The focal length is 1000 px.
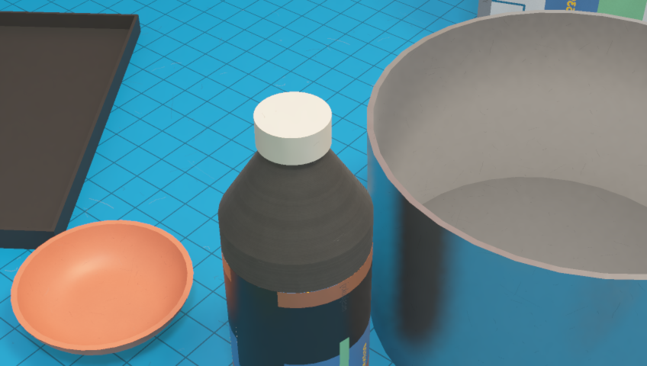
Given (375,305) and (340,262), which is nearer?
(340,262)

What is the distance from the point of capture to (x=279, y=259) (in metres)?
0.391

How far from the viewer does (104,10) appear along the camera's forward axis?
75.9 centimetres

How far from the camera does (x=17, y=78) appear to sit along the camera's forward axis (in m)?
0.684

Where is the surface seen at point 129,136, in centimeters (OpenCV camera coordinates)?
(-12.4, -2.9, 63.8)

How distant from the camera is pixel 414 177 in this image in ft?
1.837

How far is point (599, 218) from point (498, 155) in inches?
2.66

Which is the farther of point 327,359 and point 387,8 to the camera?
point 387,8

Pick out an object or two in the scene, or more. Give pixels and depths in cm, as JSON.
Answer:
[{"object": "bottle", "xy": [297, 244], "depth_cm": 38.9}, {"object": "bowl", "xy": [102, 287], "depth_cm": 53.1}]

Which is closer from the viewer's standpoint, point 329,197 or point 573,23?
point 329,197

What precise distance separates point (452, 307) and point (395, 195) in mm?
54

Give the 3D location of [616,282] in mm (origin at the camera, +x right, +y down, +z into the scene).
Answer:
(112, 38, 380)

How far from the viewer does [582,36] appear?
1.757ft

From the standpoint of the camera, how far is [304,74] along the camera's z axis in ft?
2.266

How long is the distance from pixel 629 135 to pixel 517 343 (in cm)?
19.4

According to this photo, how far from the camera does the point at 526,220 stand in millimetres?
569

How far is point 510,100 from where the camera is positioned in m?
0.562

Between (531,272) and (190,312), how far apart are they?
0.205m
